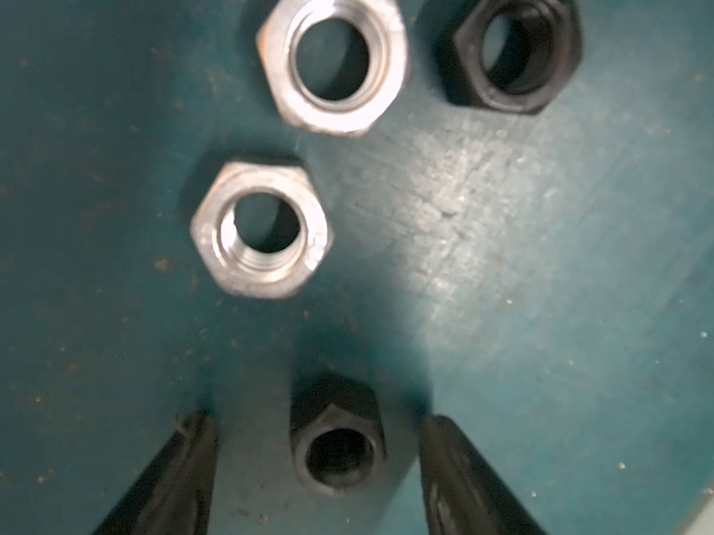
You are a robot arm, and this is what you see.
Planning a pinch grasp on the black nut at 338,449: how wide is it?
About 2.0cm across.
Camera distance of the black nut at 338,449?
9.0cm.
